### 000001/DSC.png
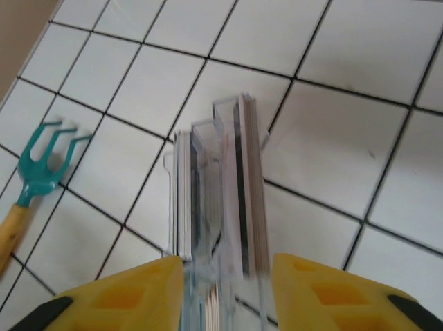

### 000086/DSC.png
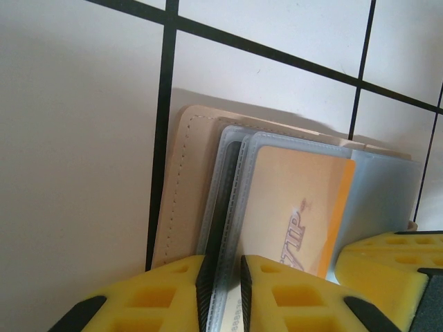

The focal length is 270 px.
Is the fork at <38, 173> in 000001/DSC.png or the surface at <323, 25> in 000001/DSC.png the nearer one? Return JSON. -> {"value": "surface at <323, 25> in 000001/DSC.png"}
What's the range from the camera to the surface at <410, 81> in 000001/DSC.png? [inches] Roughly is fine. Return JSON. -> {"value_in": 9}
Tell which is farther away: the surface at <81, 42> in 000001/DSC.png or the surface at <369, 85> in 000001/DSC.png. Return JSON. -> {"value": "surface at <81, 42> in 000001/DSC.png"}
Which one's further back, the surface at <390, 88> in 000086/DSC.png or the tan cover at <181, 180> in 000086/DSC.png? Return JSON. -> {"value": "surface at <390, 88> in 000086/DSC.png"}
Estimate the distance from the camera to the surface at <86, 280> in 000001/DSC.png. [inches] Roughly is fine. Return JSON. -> {"value_in": 11}
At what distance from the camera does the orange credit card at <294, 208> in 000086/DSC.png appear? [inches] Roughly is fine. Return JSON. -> {"value_in": 4}
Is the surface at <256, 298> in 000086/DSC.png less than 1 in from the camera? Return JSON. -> {"value": false}
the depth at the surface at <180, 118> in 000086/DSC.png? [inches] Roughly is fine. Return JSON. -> {"value_in": 3}
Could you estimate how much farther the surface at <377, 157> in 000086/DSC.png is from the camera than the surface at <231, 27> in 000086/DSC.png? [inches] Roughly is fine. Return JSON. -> {"value_in": 2}
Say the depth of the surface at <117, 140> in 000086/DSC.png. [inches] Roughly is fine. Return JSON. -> {"value_in": 3}
